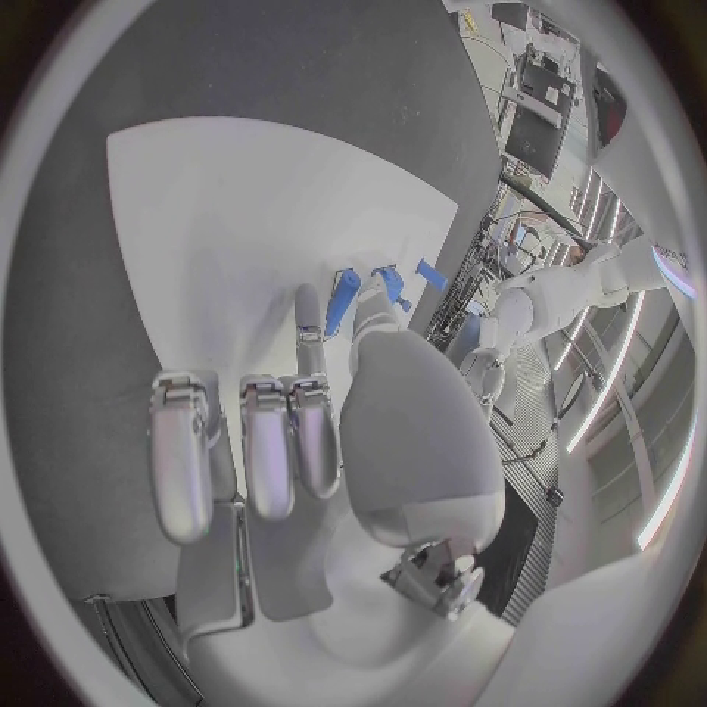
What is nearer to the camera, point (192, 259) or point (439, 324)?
point (192, 259)

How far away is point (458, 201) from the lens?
0.871 ft

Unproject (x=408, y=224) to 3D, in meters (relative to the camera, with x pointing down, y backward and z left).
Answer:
(-0.108, -0.187, -0.065)

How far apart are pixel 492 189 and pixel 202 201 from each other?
67.8cm

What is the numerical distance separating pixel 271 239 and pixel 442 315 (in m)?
0.77

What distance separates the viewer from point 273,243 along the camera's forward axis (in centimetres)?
9.8

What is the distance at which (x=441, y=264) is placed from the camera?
1.216 ft

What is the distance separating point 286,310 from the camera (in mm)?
133

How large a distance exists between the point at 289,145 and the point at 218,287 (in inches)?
2.63

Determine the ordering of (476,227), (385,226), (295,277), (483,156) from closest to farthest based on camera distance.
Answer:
(295,277) < (385,226) < (483,156) < (476,227)

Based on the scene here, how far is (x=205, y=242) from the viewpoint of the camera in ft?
0.23

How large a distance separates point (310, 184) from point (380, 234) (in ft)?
0.28

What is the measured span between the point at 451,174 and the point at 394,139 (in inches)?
5.79

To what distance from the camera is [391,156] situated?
4.77 inches

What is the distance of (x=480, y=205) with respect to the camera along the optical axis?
393mm

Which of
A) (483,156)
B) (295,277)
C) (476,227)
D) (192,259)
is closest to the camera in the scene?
(192,259)

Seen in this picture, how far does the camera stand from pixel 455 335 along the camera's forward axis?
3.054 ft

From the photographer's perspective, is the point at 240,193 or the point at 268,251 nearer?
the point at 240,193

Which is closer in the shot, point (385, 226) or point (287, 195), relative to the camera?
point (287, 195)

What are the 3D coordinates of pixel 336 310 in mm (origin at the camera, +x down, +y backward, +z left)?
(-26, -151, 8)

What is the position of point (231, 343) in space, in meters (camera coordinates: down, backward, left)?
(-0.004, -0.112, 0.072)

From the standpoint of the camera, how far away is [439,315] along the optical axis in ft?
2.38

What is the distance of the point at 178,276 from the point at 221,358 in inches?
2.07
